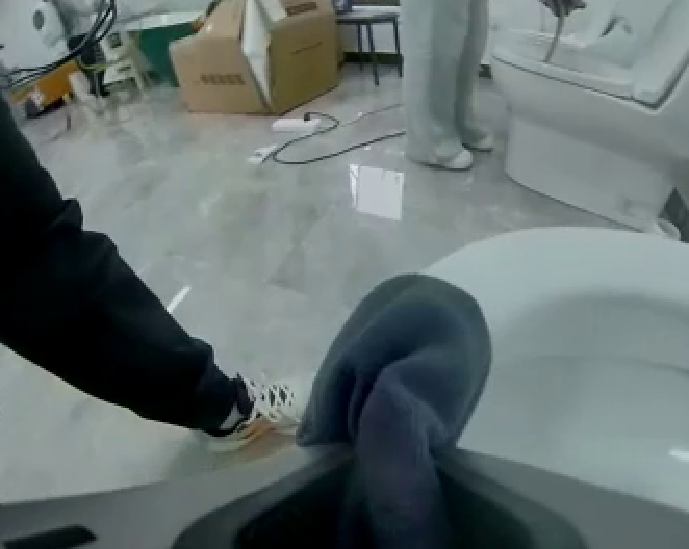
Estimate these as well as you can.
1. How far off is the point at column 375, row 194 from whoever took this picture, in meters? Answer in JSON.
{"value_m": 0.98}
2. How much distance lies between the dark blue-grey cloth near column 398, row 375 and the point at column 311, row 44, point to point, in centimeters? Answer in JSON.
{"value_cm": 178}
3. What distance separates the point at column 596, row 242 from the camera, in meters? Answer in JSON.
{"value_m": 0.17}
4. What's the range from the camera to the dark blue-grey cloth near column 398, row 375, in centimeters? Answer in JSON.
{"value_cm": 10}
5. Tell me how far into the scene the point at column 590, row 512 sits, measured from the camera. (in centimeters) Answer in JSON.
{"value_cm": 5}
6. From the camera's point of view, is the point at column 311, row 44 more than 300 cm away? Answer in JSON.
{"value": false}
